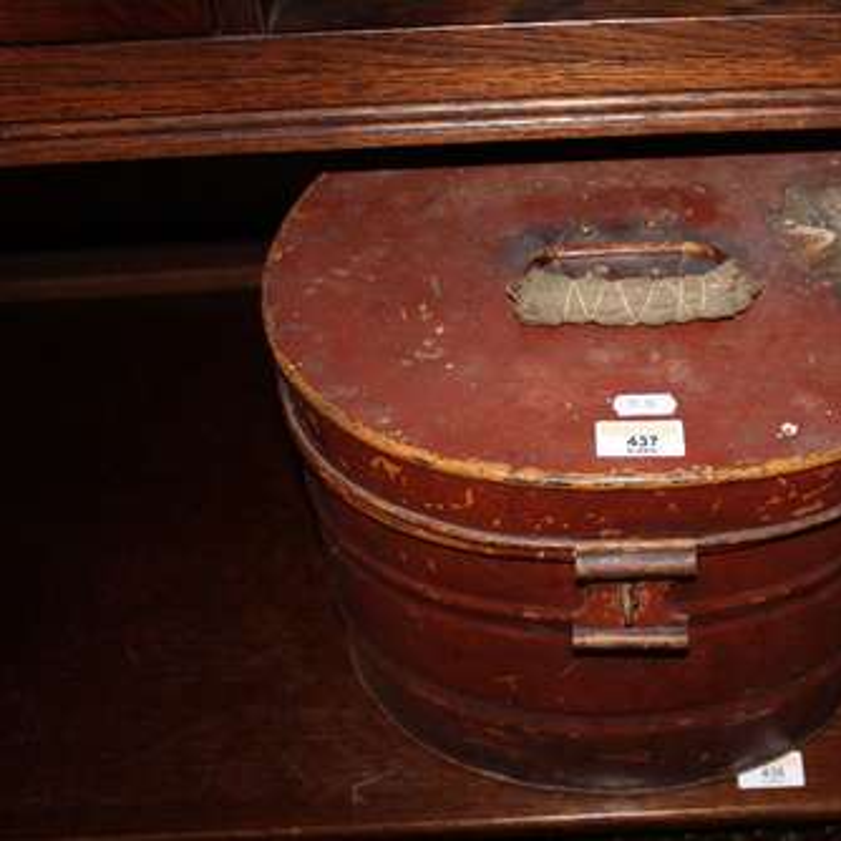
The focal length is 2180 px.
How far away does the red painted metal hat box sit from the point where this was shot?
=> Maybe 1034 mm.
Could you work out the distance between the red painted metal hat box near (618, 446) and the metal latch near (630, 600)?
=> Best guess: 86 mm.
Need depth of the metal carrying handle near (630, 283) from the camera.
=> I'd say 1103 mm.
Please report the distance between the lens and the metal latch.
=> 1074 mm from the camera.
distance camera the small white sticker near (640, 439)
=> 1037 mm from the camera.
